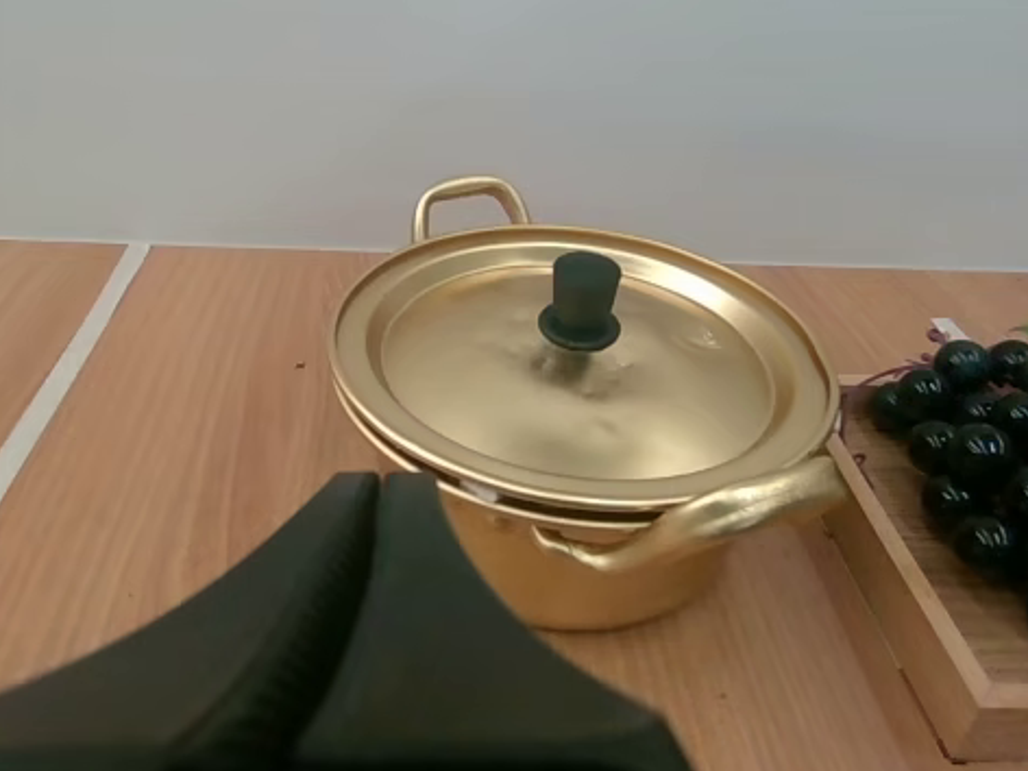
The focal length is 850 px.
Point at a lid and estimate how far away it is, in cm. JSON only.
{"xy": [578, 366], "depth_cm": 27.4}
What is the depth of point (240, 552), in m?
0.297
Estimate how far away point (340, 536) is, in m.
0.100
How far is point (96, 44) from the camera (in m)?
0.432
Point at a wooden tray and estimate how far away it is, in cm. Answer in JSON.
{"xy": [998, 698], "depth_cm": 23.6}
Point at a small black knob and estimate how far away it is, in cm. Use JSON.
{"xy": [578, 321], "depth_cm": 28.0}
